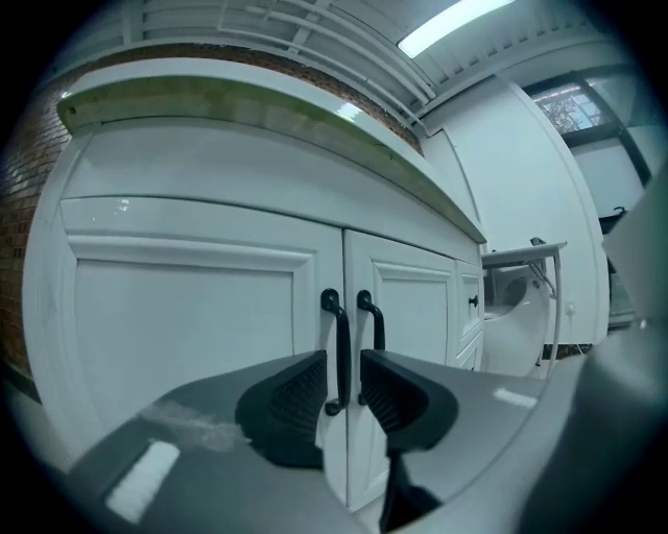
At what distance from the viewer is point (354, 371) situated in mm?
140

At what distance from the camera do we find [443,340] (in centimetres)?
24.6

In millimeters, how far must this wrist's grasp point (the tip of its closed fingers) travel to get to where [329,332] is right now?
23

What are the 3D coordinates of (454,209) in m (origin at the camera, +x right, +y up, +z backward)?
(0.246, 0.129, -0.275)

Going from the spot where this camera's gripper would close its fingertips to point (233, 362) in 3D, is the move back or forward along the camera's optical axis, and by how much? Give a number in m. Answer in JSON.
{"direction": "back", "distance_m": 0.023}

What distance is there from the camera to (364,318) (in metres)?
0.15

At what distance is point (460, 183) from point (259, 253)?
5.842ft

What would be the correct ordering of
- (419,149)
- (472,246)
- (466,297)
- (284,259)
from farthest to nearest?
(419,149) → (472,246) → (466,297) → (284,259)

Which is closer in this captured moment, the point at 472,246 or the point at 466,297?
the point at 466,297

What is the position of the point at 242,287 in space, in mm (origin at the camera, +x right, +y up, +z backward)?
(-64, -12, -98)

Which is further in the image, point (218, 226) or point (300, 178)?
point (300, 178)

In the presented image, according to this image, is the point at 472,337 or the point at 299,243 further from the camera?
the point at 472,337

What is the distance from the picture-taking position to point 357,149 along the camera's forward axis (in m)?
0.15

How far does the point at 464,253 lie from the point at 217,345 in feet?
1.71

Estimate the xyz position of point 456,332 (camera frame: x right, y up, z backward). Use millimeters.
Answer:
(262, -137, -285)

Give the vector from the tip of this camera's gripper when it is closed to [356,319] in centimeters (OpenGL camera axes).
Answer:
(1.0, 0.6, -3.7)

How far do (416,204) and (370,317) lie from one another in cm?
20.5

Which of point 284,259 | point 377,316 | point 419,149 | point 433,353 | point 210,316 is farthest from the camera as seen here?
point 419,149

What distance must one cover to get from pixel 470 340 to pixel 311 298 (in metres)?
0.49

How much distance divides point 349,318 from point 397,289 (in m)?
0.07

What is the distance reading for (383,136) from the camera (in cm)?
14.5

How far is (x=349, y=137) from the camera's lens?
137 mm

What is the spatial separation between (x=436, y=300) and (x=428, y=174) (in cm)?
20.3

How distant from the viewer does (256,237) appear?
4.14 inches

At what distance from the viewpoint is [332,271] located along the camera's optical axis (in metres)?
0.14

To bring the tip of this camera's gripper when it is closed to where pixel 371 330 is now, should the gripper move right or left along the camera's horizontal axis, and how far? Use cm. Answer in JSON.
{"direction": "right", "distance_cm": 2.6}

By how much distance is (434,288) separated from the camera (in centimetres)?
23.6
